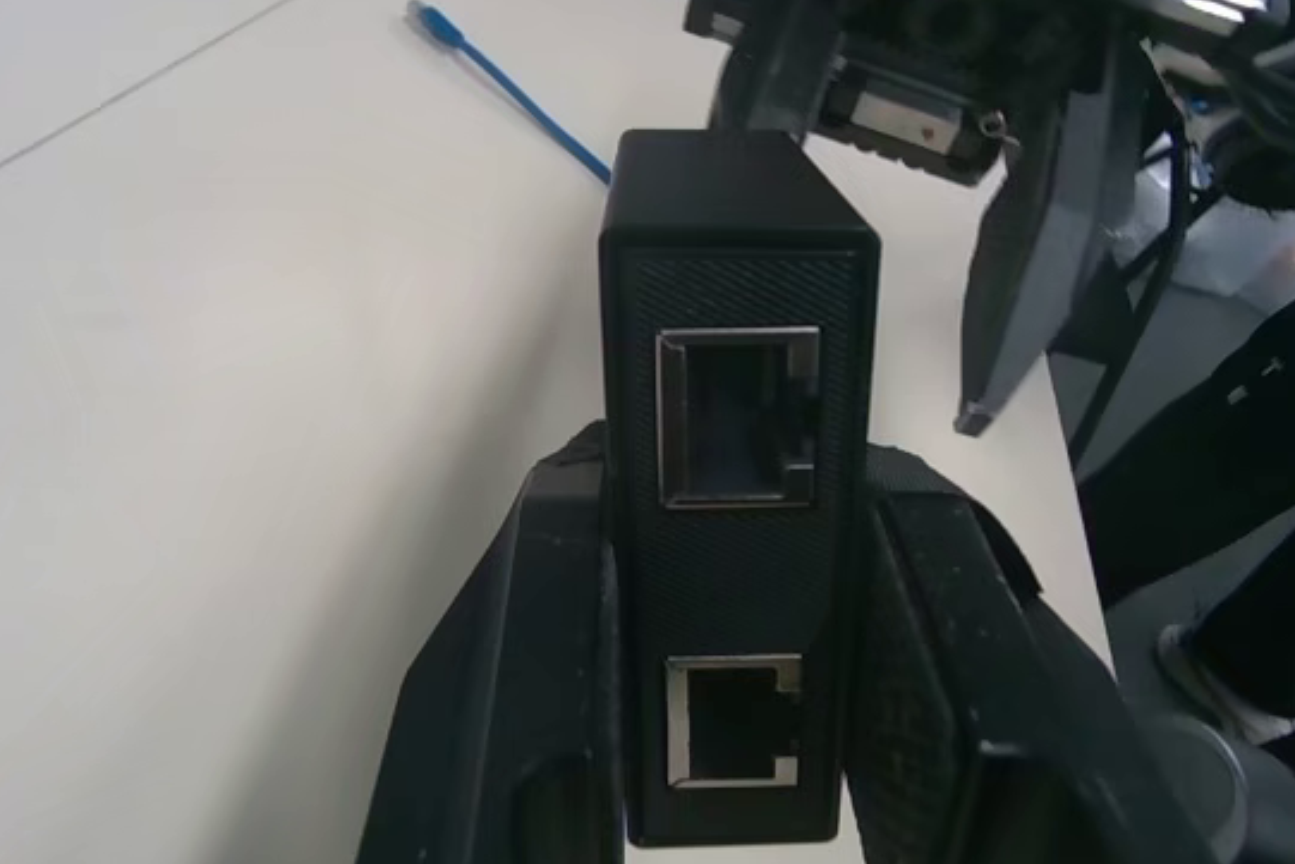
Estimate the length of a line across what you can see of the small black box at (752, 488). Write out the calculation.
Actual size ≈ 1.9 cm
Endpoints: (611, 488), (862, 488)
Size in pixels = 862 - 611 = 251 px
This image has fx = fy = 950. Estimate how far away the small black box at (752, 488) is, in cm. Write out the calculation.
Distance from the camera = focal length × actual size / size in pixels = 950 × 1.9 / 251 = 7.2 cm
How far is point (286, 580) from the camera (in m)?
0.227
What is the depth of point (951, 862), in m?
0.061
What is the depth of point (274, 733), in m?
0.200
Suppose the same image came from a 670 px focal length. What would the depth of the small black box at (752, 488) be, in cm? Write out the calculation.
Distance from the camera = focal length × actual size / size in pixels = 670 × 1.9 / 251 = 5.1 cm
